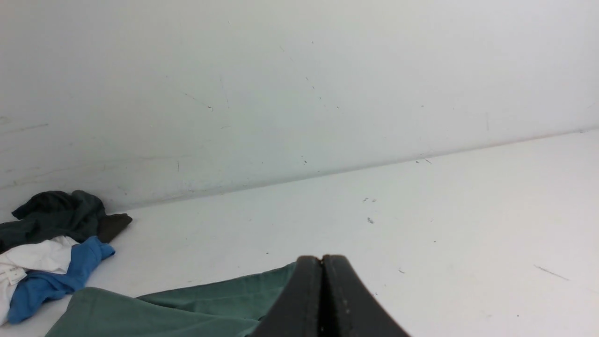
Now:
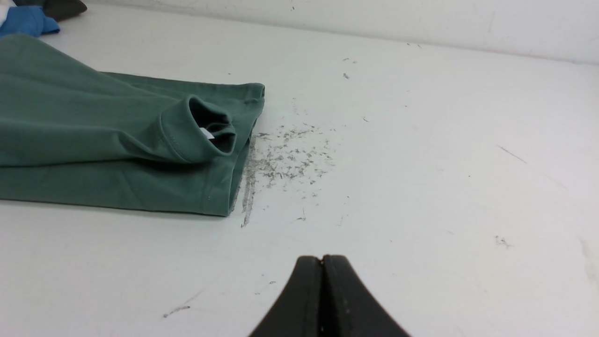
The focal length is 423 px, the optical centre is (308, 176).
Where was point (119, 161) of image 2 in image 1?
out of view
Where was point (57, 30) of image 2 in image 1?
[113, 252]
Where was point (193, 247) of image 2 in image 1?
out of view
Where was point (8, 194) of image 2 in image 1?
out of view
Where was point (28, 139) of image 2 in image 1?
out of view
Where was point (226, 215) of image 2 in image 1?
out of view
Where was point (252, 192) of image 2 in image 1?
out of view
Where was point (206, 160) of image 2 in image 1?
out of view
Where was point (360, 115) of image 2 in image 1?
[395, 266]
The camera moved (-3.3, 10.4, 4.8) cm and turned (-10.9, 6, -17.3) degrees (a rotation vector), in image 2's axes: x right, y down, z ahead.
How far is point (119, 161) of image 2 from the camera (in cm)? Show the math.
Match in image 1: out of view, so can't triangulate
Estimated depth ≈ 34.0 cm
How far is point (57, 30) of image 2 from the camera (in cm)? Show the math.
Match in image 1: (113, 252)
Lens distortion: small
Corrected for the turn = (113, 252) rotated by (10.9, -6, 17.3) degrees = (55, 102)
Shift in y = 102 − 30 = 72 px
Pixels from centre = 102 − 176 = -74 px
Depth = (focal length × move down − pixels from centre × move ahead) ÷ shift = (423 × 10.4 − (-74) × 4.8) ÷ 72 = (4399.2 − (-355.2)) ÷ 72 = 4754.4 ÷ 72 = 66.0 cm
